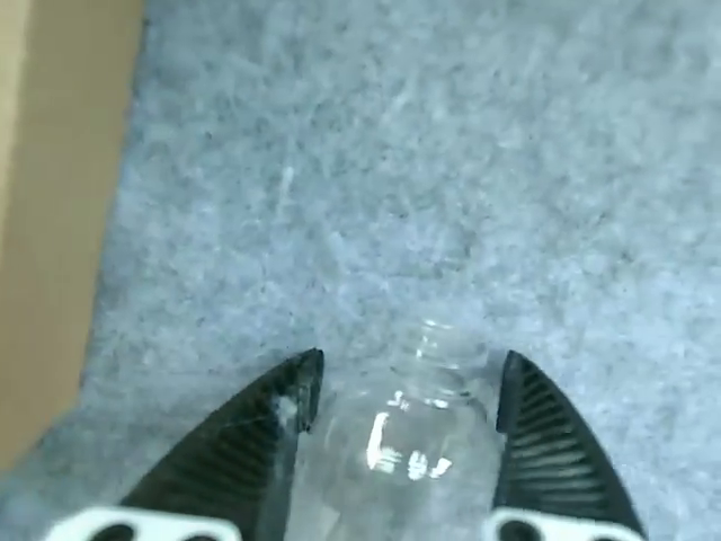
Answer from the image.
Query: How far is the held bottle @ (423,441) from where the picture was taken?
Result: approximately 12.8 centimeters
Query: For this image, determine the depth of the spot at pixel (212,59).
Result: approximately 10.7 centimeters
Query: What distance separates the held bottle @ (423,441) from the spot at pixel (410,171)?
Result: approximately 6.7 centimeters
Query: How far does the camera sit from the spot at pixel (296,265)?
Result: approximately 11.6 centimeters
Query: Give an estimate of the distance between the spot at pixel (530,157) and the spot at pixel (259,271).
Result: approximately 6.6 centimeters
